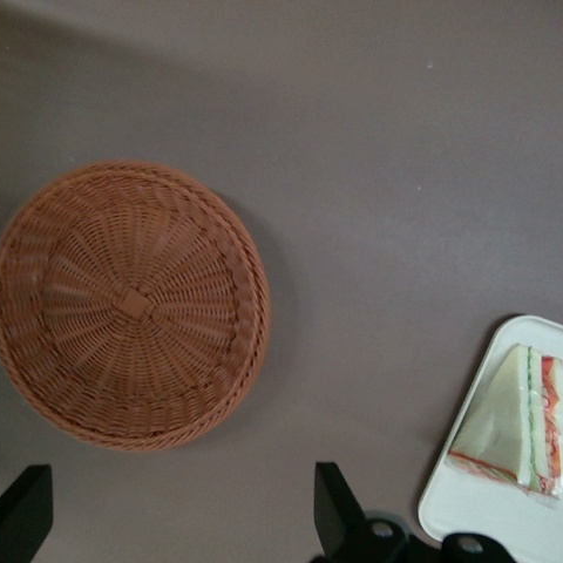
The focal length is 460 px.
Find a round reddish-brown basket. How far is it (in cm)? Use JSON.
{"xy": [129, 304], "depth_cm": 49.3}
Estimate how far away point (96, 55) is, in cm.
48.1
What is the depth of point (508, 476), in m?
0.398
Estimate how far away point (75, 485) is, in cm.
54.2
